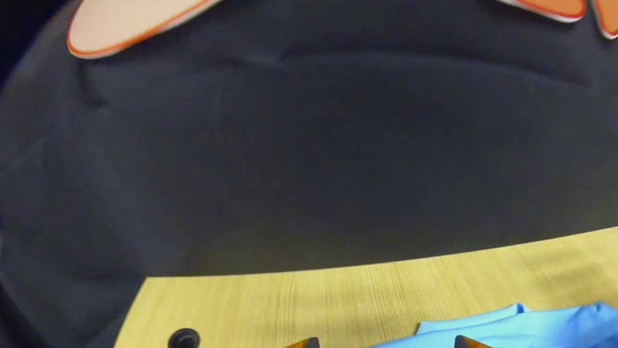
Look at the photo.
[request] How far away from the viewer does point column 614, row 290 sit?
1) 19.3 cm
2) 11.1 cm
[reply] 1
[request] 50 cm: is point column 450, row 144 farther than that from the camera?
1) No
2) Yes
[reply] 1
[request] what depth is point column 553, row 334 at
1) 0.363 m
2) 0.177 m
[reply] 2
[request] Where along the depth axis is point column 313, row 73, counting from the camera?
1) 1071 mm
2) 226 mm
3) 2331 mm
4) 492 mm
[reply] 2
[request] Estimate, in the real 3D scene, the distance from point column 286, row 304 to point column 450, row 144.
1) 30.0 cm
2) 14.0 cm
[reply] 1
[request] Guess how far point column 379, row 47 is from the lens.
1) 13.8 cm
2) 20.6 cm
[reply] 2
